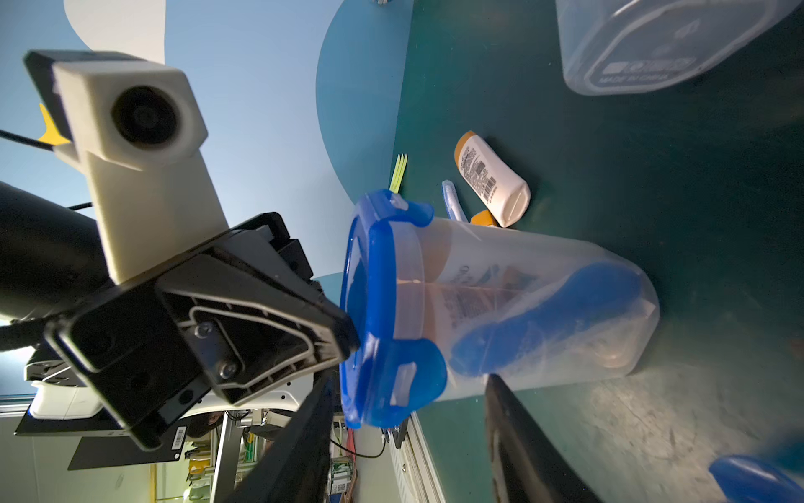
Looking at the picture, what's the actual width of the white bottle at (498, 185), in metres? 0.036 m
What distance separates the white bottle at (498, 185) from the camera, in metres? 0.231 m
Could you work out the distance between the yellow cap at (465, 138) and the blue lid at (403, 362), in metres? 0.257 m
